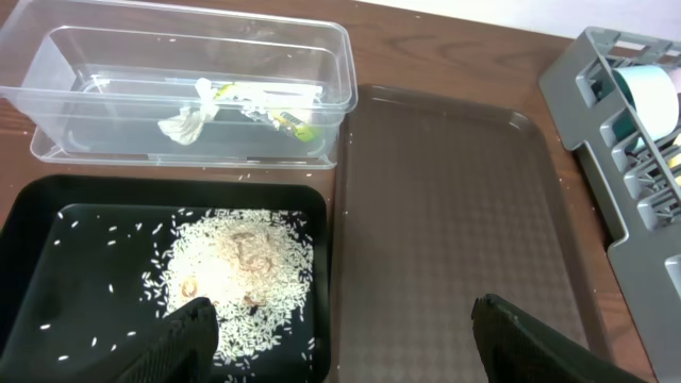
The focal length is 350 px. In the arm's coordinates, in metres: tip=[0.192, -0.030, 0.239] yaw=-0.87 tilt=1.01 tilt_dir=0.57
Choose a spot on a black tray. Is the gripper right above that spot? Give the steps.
Black tray: pixel (102, 201)
Spot straight below the gripper: (283, 370)
Offset right in the image ≈ -0.193 m
Offset up in the image ≈ 0.145 m
Image right, in the arm's axes = (cos(yaw), sin(yaw)) = (cos(-0.87), sin(-0.87)) = (0.645, -0.764)
Image up, in the arm's axes = (-sin(yaw), cos(yaw)) = (0.764, 0.645)
Move = offset right × image right + offset up × image up = -0.193 × (0.645, -0.764) + 0.145 × (0.764, 0.645) = (-0.014, 0.241) m
Target = tip + move = (0.192, -0.030) + (-0.014, 0.241) = (0.178, 0.211) m
Length of the move = √((-0.014)² + 0.241²) = 0.241 m
Lined up (within 0.02 m)? 0.241 ≥ 0.02, so no
